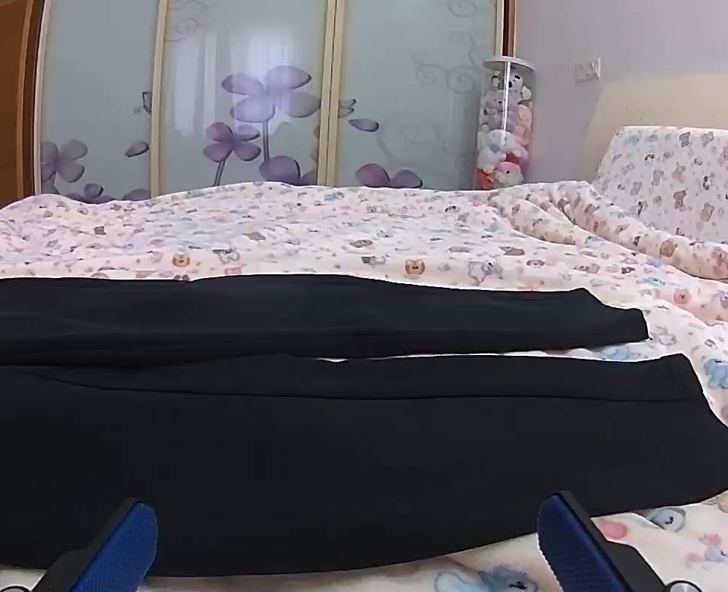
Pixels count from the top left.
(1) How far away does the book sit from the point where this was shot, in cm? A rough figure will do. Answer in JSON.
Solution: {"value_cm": null}
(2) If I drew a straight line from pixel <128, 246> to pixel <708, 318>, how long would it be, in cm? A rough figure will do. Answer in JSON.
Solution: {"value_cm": 91}
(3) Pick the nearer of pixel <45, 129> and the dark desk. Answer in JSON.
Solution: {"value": null}
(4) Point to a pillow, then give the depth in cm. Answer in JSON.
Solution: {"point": [715, 186], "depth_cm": 71}
